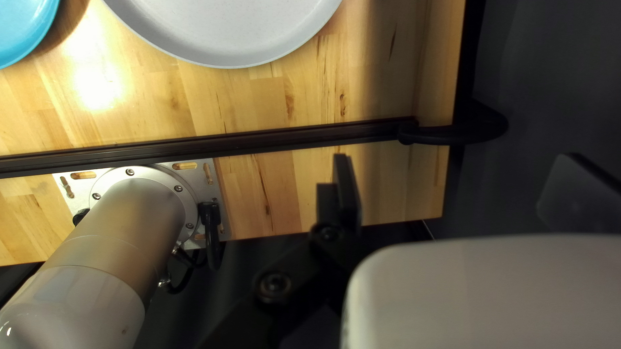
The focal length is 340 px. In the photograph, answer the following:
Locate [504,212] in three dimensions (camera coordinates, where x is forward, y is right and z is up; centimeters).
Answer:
(44.7, 25.8, -5.1)

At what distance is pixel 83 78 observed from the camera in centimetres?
35.4

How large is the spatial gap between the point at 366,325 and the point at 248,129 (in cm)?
34.4

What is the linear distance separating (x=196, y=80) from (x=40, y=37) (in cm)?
14.3

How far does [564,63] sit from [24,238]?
0.66m

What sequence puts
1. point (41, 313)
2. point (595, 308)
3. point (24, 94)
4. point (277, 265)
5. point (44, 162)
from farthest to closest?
1. point (44, 162)
2. point (24, 94)
3. point (41, 313)
4. point (277, 265)
5. point (595, 308)

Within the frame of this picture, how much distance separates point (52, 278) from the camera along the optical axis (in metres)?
0.26

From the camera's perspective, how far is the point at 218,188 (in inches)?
16.53

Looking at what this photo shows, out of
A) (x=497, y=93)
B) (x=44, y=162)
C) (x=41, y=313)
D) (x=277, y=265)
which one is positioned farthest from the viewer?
(x=497, y=93)

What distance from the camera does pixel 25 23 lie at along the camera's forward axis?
325 mm

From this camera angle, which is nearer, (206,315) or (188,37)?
(188,37)

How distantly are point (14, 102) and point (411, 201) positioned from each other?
0.47 m

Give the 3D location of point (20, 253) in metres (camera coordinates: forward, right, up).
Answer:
(0.454, -0.379, -0.107)

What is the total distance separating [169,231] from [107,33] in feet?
0.68

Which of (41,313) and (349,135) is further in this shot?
(349,135)

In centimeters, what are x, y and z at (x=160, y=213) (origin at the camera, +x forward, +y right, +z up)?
(36.1, -15.4, -4.2)

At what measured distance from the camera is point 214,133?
1.282ft

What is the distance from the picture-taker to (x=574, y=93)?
0.33 m

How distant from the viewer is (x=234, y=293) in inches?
20.22

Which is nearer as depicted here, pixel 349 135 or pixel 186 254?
pixel 349 135

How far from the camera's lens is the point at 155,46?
31.8cm

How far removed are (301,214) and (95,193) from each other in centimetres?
25.2

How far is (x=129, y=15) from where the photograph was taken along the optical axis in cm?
31.2
